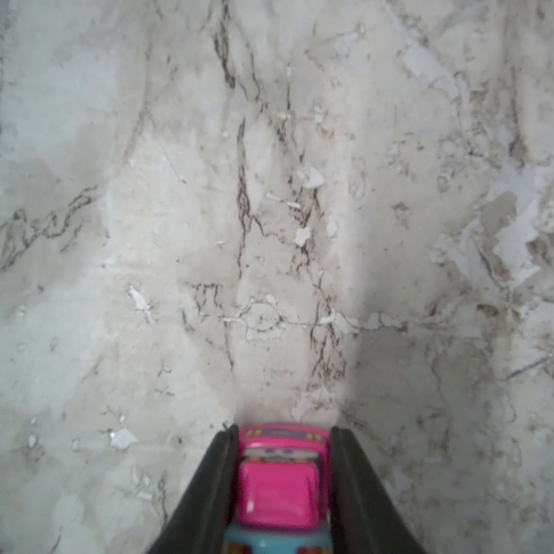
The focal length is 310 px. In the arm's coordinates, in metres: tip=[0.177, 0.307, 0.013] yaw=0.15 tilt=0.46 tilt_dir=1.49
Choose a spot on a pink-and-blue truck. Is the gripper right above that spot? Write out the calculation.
Pink-and-blue truck: at (278, 479)
Where the gripper would land: (277, 452)
Error right in the image ≈ -0.002 m
Error up in the image ≈ 0.005 m (as if seen from straight overhead; perspective puts the point's pixel below the landing spot)
Image right, in the arm's axes = (cos(yaw), sin(yaw)) = (cos(0.15), sin(0.15)) = (0.989, 0.149)
Image up, in the arm's axes = (-sin(yaw), cos(yaw)) = (-0.149, 0.989)
Move = error right * image right + error up * image up = -0.002 * (0.989, 0.149) + 0.005 * (-0.149, 0.989) = (-0.003, 0.005) m
New position = tip + move = (0.177, 0.307) + (-0.003, 0.005) = (0.174, 0.312) m
Distance to move = sqrt((-0.003)^2 + 0.005^2) = 0.006 m
Lined up (within 0.02 m)? 0.006 < 0.02, so yes
